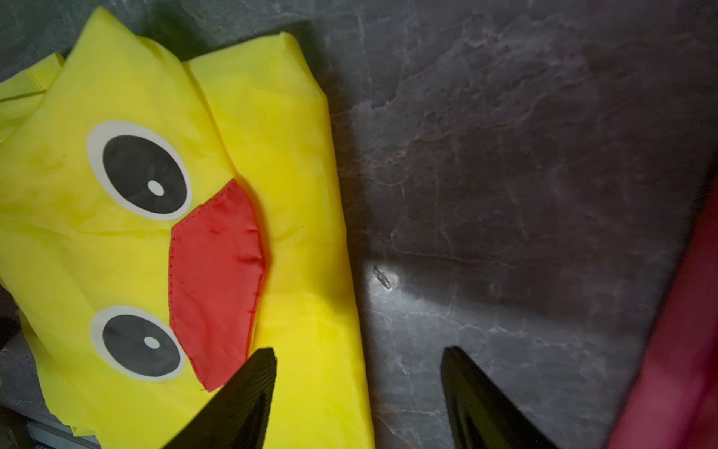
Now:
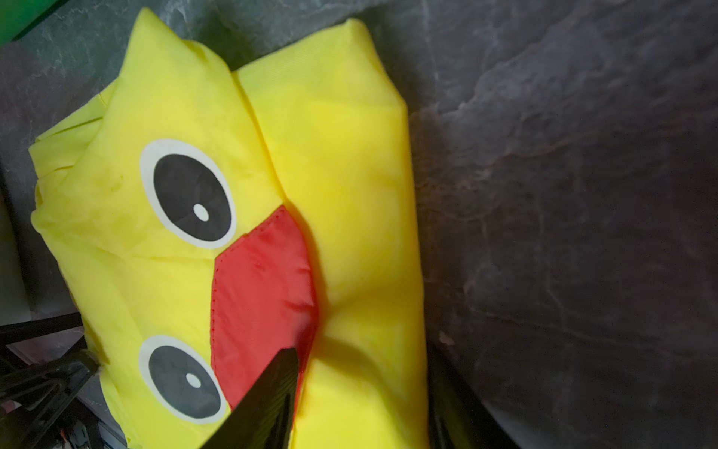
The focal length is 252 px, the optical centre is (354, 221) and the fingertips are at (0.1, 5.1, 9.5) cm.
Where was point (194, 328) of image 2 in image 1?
[151, 294]
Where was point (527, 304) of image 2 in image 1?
[430, 242]
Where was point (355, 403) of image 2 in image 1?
[300, 328]
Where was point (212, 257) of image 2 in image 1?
[168, 227]
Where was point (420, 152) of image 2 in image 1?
[359, 136]
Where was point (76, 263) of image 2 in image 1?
[9, 244]
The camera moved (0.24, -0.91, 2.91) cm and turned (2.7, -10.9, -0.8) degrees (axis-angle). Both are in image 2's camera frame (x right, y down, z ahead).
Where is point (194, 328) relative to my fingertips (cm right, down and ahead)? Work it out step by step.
In image 1: (151, 294)
Lens distortion: small
With the camera's turn undone = (151, 294) rotated by (-2.7, 10.9, 0.8) degrees = (217, 295)
Shift in y = 295 − 328 = -33 px
Pixels from centre = 295 − 221 = 74 px
Depth = (focal length × move down − pixels from centre × move ahead) / shift = (252 × (-0.91) − 74 × 2.91) / (-33) = (-229.32 − 215.34) / (-33) = -444.66 / (-33) = 13.5 cm
Right of the camera ≈ -8.6 cm
Down from the camera ≈ 5.3 cm
Offset = (right, down, depth) − fingertips = (-8.6, 5.3, 13.5) − (0.1, 5.1, 9.5) = (-8.7, 0.2, 4.0) cm
Between the fingers? no
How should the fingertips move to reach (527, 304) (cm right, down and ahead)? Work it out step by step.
In image 1: (430, 242)
Lens distortion: small
With the camera's turn undone = (430, 242) rotated by (-2.7, 10.9, 0.8) degrees = (486, 258)
Shift in y = 258 − 304 = -46 px
Pixels from centre = 258 − 221 = 37 px
Depth = (focal length × move down − pixels from centre × move ahead) / shift = (252 × (-0.91) − 37 × 2.91) / (-46) = (-229.32 − 107.67) / (-46) = -336.99 / (-46) = 7.3 cm
Right of the camera ≈ 5.1 cm
Down from the camera ≈ 2.2 cm
Offset = (right, down, depth) − fingertips = (5.1, 2.2, 7.3) − (0.1, 5.1, 9.5) = (5.0, -2.9, -2.2) cm
Between the fingers? no
